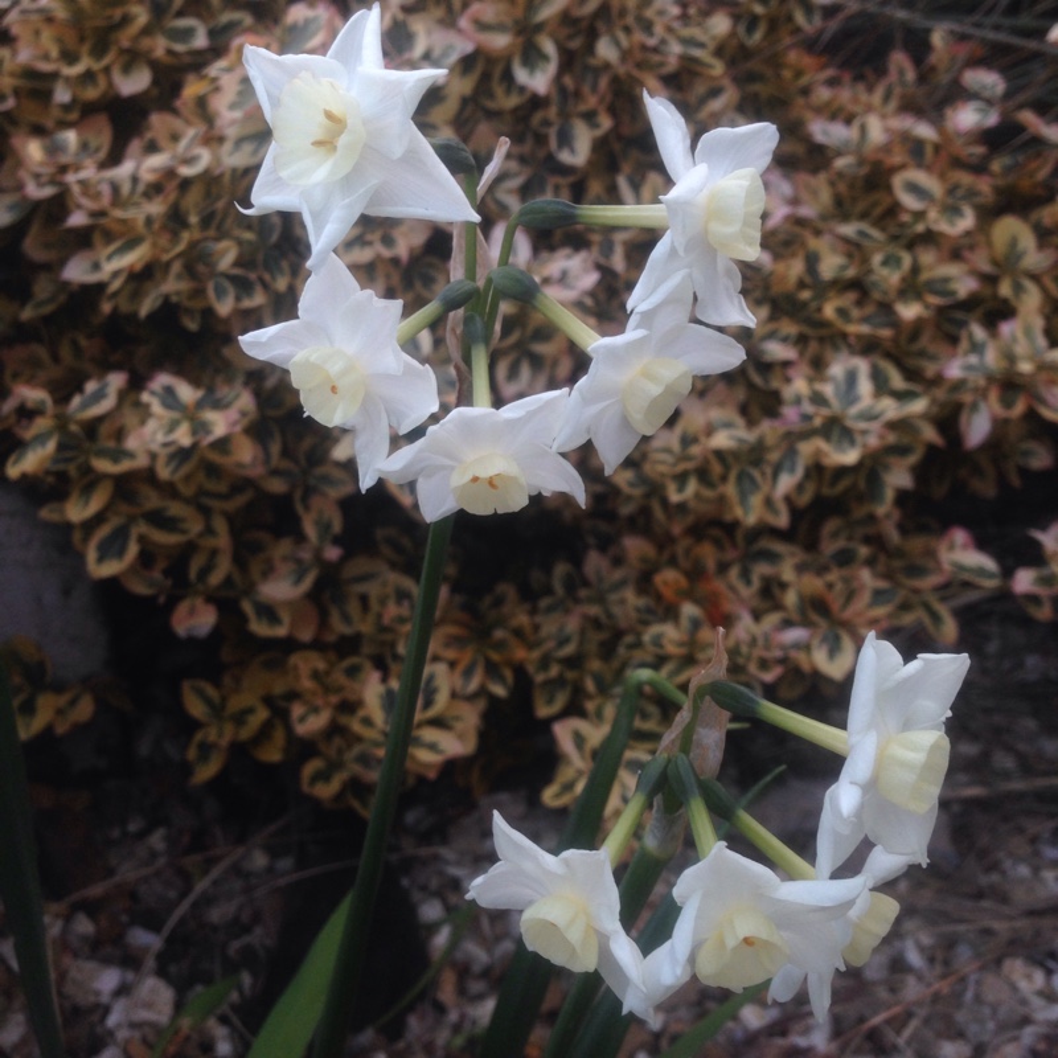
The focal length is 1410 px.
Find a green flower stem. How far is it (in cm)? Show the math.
Pixel: (589, 214)
Edges: (515, 214), (668, 217)
Apparent size = √((668 − 515)² + (217 − 214)²) = 153 px
Physical size ≈ 3.3 cm
Distance = focal length × physical size / apparent size = 1410 × 3.3 / 153 = 30.4 cm
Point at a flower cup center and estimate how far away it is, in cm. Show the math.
Pixel: (316, 131)
Edges: (316, 77), (316, 183)
Apparent size = 183 − 77 = 106 px
Physical size ≈ 2.1 cm
Distance = focal length × physical size / apparent size = 1410 × 2.1 / 106 = 27.9 cm
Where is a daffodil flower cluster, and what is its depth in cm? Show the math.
Pixel: (749, 890)
Edges: (562, 966), (947, 743)
Apparent size = √((947 − 562)² + (966 − 743)²) = 445 px
Physical size ≈ 8.7 cm
Distance = focal length × physical size / apparent size = 1410 × 8.7 / 445 = 27.6 cm
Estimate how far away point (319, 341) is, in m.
0.30
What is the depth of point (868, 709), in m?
0.28
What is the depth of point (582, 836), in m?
0.36
